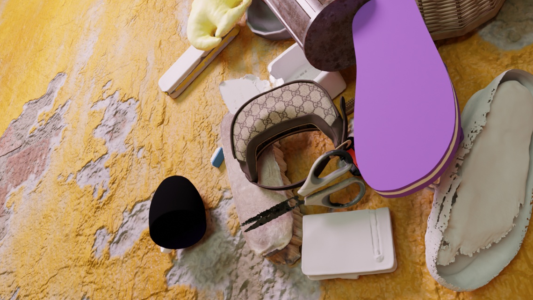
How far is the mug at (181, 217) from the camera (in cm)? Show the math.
Opposite edges: (176, 175), (176, 249)
Actual size across the line of sight ≈ 11.9 cm
Size in pixels = 249 - 175 = 74 px
Focal length ≈ 430 px
Distance = focal length × actual size / size in pixels = 430 × 11.9 / 74 = 69.1 cm
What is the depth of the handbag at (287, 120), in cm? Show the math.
Opposite edges: (230, 134), (347, 134)
Actual size across the line of sight ≈ 15.9 cm
Size in pixels = 347 - 230 = 117 px
Distance = focal length × actual size / size in pixels = 430 × 15.9 / 117 = 58.4 cm
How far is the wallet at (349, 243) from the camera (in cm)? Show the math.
Opposite edges: (302, 243), (393, 243)
Actual size across the line of sight ≈ 11.3 cm
Size in pixels = 393 - 302 = 91 px
Distance = focal length × actual size / size in pixels = 430 × 11.3 / 91 = 53.4 cm
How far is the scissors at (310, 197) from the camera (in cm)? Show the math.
Opposite edges: (240, 225), (354, 166)
Actual size across the line of sight ≈ 16.2 cm
Size in pixels = √((354 - 240)² + (225 - 166)²) = 128 px
Distance = focal length × actual size / size in pixels = 430 × 16.2 / 128 = 54.4 cm
